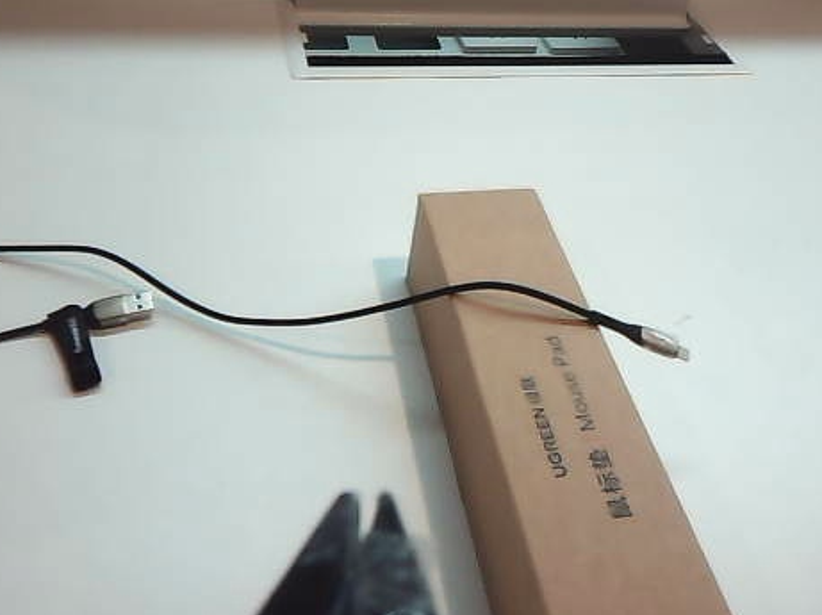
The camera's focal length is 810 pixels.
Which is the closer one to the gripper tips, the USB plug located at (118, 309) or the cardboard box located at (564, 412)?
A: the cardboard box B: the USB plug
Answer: A
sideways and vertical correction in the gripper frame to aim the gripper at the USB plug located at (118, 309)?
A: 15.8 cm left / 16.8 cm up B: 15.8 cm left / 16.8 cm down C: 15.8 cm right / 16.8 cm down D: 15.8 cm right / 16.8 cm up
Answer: B
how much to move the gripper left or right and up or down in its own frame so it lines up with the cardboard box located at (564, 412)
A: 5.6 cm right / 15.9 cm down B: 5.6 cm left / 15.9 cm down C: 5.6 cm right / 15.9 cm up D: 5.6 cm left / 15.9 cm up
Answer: A
